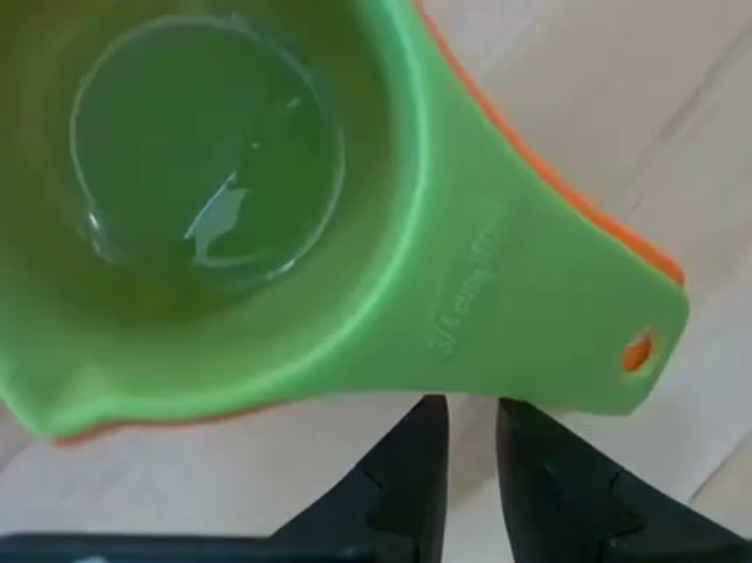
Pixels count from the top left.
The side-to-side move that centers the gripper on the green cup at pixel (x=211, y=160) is 5.7 cm to the left.
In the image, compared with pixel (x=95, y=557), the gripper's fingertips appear higher.
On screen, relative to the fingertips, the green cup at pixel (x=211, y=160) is higher.
